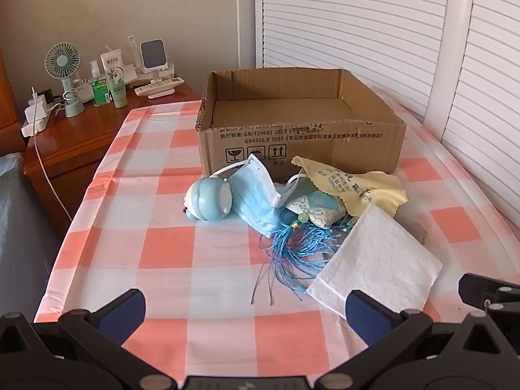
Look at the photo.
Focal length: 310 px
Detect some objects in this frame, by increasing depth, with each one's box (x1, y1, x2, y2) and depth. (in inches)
- white paper napkin: [307, 204, 442, 318]; 10.2 in
- blue tassel: [261, 213, 352, 305]; 11.3 in
- yellow snack wrapper: [292, 156, 408, 217]; 11.7 in
- blue and white ball: [184, 177, 232, 221]; 11.8 in
- blue face mask: [228, 154, 306, 238]; 12.3 in
- cardboard box: [196, 68, 405, 180]; 18.7 in
- wooden nightstand: [24, 84, 200, 237]; 23.1 in
- green desk fan: [45, 43, 84, 118]; 24.6 in
- white power strip: [21, 113, 50, 137]; 25.2 in
- green bottle: [108, 67, 128, 108]; 26.6 in
- green bottle: [90, 60, 111, 106]; 28.1 in
- white power strip: [134, 77, 185, 99]; 29.0 in

